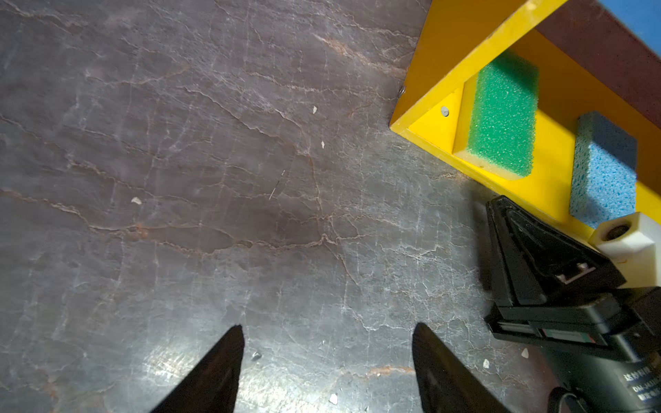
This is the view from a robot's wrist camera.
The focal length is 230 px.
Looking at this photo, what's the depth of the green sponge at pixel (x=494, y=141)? 20.6 cm
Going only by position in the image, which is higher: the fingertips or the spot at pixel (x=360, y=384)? the fingertips
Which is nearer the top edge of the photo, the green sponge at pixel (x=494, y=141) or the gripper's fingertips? the green sponge at pixel (x=494, y=141)
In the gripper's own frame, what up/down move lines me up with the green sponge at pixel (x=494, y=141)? up by 4.2 cm
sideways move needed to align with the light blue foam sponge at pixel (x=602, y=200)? right by 28.8 cm
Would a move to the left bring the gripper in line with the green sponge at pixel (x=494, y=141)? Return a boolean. false
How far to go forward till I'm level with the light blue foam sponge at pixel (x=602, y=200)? 15.7 cm
